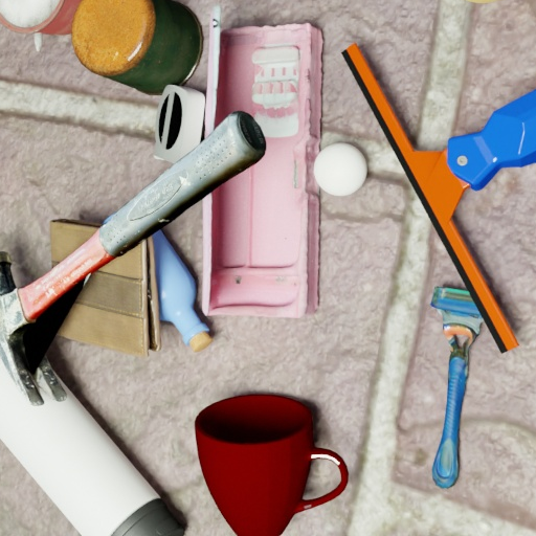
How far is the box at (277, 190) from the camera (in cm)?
73.0
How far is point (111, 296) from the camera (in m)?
0.76
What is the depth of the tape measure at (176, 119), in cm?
79.4
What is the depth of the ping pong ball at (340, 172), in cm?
72.7
